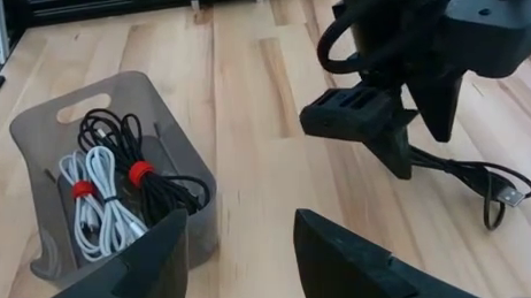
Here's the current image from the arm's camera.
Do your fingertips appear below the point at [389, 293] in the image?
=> nope
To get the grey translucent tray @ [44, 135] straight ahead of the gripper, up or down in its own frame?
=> down
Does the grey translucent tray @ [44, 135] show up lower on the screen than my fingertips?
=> nope
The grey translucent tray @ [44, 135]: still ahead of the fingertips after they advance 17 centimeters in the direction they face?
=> yep
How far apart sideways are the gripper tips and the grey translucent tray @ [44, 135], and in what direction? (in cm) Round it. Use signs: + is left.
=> +18
